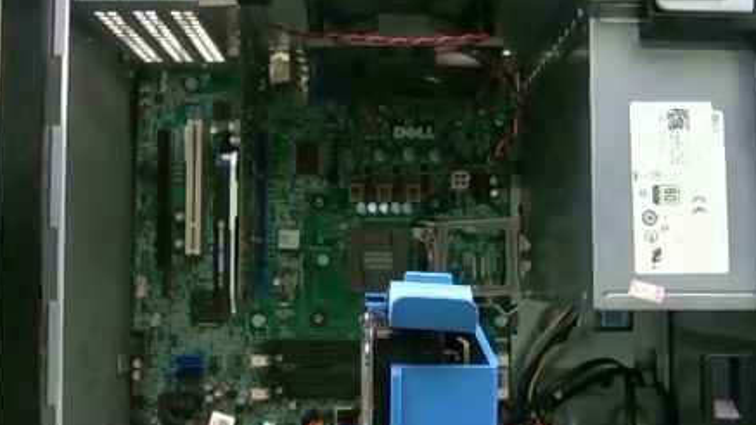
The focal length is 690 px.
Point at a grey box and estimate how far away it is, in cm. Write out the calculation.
Location: (583, 140)
Edges: (641, 43), (650, 308)
Size in pixels = √((650 − 641)² + (308 − 43)²) = 265 px
Actual size ≈ 12.1 cm
Depth = focal length × actual size / size in pixels = 690 × 12.1 / 265 = 31.5 cm
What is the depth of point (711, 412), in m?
0.304
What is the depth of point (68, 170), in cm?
33.7
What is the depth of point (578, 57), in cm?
32.4
